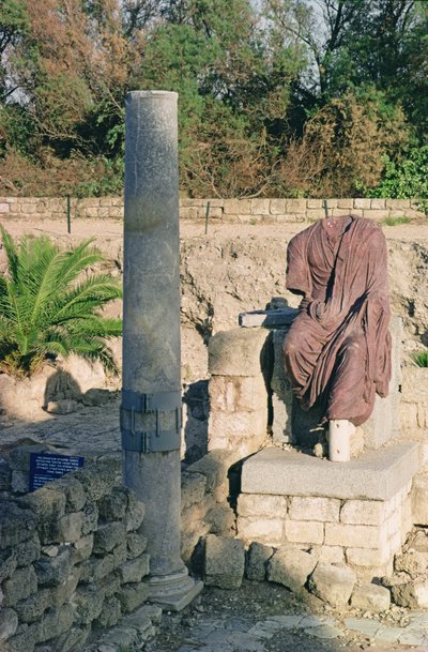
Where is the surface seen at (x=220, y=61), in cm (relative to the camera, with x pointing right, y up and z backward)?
(13, 508, -2189)

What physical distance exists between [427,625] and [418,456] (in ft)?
7.44

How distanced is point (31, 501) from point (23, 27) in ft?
63.0

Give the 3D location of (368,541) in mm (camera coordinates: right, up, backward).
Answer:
(1069, -1486, -7875)

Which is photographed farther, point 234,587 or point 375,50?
point 375,50

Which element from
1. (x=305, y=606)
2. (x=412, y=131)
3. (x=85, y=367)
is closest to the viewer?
(x=305, y=606)

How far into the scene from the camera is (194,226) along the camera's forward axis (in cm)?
1983

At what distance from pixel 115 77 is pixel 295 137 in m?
3.67

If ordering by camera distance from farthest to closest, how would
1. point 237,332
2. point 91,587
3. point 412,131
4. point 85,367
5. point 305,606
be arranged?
point 412,131, point 85,367, point 237,332, point 305,606, point 91,587

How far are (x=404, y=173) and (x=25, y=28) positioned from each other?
8627mm

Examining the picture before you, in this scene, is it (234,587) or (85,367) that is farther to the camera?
(85,367)

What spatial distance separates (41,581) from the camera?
225 inches

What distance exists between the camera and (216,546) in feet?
24.9

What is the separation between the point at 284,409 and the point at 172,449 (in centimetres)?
202

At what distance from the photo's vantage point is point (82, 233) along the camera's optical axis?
1962cm

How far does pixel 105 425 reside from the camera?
13156mm

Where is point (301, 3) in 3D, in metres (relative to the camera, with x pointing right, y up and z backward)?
(1.68, 6.22, -22.00)

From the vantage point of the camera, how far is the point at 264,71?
70.9 ft

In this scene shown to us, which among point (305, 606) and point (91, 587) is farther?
point (305, 606)

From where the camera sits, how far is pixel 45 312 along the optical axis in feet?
47.9

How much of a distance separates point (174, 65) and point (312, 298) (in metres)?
13.7

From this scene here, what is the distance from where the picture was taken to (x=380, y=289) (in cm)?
853

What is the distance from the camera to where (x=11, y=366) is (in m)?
14.3
